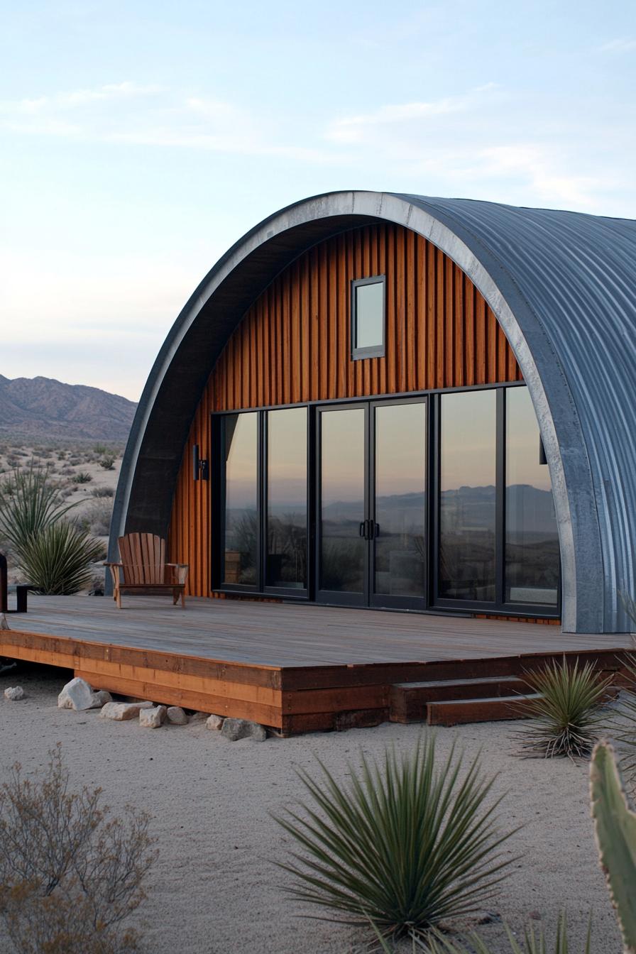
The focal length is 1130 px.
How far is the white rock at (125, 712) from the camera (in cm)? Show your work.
Edge pixels: (103, 706), (151, 706)
Physical span ≈ 32.3 cm
Apparent span = 151 - 103 = 48 px
Depth = focal length * physical span / apparent span = 1130 * 32.3 / 48 = 760.4 cm
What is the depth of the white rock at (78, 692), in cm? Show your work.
Edge pixels: (57, 697), (94, 697)
Physical span ≈ 26.1 cm
Apparent span = 94 - 57 = 37 px
Depth = focal length * physical span / apparent span = 1130 * 26.1 / 37 = 797.1 cm
